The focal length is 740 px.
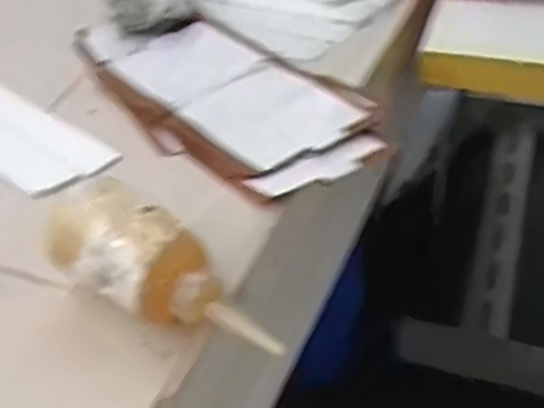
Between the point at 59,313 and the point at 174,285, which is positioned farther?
the point at 59,313

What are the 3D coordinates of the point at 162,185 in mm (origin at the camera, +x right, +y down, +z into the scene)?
(-85, -15, 573)

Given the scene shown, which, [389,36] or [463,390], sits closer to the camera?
[389,36]

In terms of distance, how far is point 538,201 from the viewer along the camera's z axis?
5.447 ft

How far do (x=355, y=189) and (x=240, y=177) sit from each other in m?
0.15

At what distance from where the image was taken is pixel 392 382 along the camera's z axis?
1385 millimetres

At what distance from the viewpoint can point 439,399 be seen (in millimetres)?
1357

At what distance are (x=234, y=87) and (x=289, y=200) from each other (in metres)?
0.14

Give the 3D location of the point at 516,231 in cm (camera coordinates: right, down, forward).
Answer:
(52.4, 5.9, 158.7)

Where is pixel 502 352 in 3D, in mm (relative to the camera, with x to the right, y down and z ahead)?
(426, 274, 1376)

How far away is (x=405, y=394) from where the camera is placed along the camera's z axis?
137.2 cm

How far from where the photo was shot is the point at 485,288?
147.5cm

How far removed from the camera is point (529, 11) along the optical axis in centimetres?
69.6

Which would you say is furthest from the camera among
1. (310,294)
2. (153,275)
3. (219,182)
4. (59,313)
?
(310,294)

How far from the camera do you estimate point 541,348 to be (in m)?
1.38

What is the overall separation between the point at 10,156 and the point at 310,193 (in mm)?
304

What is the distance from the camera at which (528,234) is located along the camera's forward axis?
5.167 feet

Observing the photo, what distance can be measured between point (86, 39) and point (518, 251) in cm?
110.2

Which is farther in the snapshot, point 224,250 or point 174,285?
point 224,250

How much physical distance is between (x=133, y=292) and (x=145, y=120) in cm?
23.8

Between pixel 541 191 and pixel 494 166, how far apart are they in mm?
128

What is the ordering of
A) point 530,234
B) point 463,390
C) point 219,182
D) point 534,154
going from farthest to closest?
point 534,154, point 530,234, point 463,390, point 219,182

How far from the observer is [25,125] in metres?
0.69
